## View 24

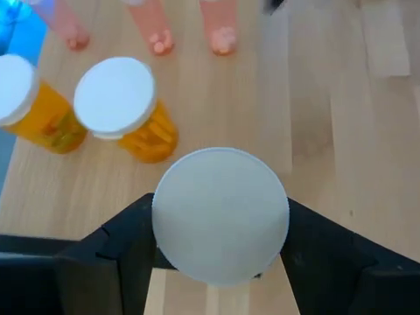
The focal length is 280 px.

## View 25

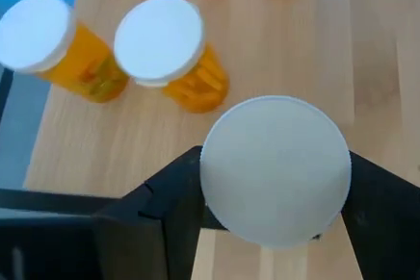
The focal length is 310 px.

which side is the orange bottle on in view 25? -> Left.
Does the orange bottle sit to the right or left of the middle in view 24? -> Left.
